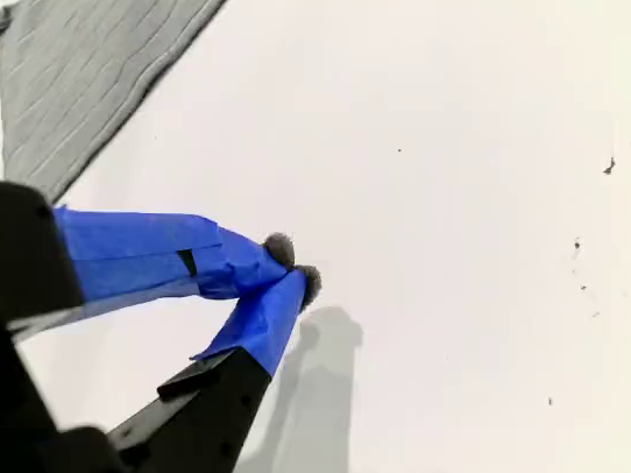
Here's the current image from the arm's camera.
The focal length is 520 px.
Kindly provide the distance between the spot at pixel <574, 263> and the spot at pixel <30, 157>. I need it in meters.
0.324
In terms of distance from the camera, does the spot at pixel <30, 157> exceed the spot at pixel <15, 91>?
no
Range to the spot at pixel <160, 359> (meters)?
0.202
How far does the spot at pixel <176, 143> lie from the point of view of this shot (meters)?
0.248
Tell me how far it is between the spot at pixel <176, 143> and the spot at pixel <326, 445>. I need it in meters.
0.158
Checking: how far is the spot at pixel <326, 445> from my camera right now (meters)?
0.149
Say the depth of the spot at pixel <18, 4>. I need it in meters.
0.476
